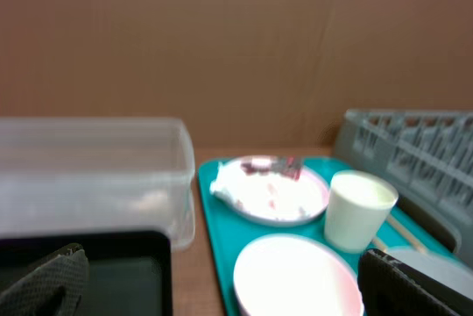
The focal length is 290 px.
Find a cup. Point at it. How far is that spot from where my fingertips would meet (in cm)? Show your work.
Where the fingertips would meet: pixel (221, 259), depth ≈ 9.5 cm
Cup: pixel (349, 224), depth ≈ 34.9 cm
Forward = object depth − fingertip depth = 34.9 − 9.5 = 25.4 cm
Right of the fingertips ≈ 15.5 cm
Down from the fingertips ≈ 4.7 cm
Straight-line distance = √(forward² + right² + down²) = √(25.4² + 15.5² + 4.7²) = 30.1 cm
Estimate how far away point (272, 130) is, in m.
0.667
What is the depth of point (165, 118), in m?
0.608
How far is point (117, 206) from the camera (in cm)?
41.5
